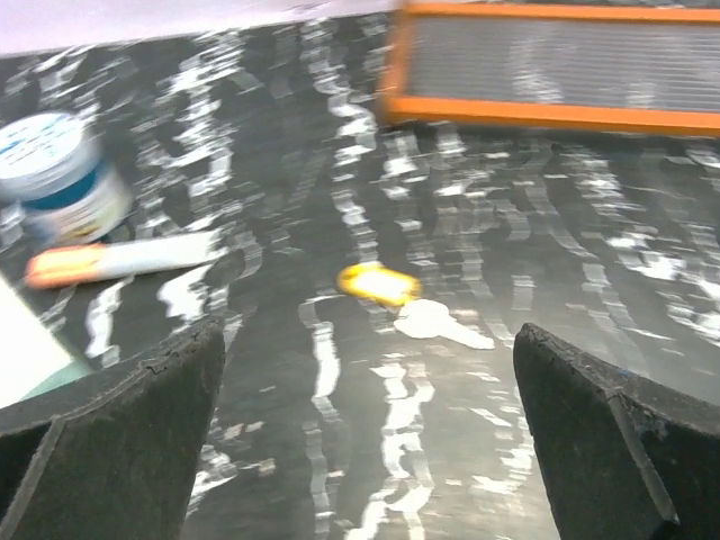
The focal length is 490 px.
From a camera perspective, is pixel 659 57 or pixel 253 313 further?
pixel 659 57

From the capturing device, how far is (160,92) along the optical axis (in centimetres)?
46.7

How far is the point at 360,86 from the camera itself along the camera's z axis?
452 mm

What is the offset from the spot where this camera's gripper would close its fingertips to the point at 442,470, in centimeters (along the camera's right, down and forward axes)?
(4.1, 8.5, 10.1)

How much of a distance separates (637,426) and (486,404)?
19.8 cm

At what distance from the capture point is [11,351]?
27.3 centimetres

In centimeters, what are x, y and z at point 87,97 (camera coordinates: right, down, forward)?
(-26.0, -16.5, 47.0)

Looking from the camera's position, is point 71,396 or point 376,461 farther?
point 376,461

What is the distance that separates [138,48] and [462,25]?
0.34 metres

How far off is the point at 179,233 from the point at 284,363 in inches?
5.40

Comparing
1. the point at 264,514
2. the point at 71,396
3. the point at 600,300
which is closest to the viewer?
the point at 71,396

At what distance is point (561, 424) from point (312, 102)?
15.41 inches

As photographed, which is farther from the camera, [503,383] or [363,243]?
[363,243]

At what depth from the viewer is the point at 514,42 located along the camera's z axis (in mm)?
469

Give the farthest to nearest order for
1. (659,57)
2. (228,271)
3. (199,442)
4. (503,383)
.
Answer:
(659,57) → (228,271) → (503,383) → (199,442)

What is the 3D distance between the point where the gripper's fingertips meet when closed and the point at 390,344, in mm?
149

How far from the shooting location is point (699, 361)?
27.3cm

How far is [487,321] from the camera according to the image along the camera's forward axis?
0.982 feet

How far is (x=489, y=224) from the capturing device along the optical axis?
345 millimetres

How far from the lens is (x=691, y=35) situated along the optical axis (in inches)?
18.04

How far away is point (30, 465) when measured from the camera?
2.64 inches

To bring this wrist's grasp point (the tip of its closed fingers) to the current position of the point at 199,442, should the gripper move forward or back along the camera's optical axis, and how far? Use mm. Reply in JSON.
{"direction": "back", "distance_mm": 18}

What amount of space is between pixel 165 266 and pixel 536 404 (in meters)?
0.28

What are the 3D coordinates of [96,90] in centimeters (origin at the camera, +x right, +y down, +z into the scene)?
(-25.5, -17.3, 47.6)

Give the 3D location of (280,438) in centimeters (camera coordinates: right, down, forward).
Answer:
(-4.3, 9.2, 26.6)

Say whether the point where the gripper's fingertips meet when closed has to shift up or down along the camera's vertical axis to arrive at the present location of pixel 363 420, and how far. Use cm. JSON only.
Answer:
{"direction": "down", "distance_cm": 6.4}

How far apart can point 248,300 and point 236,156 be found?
0.474 ft
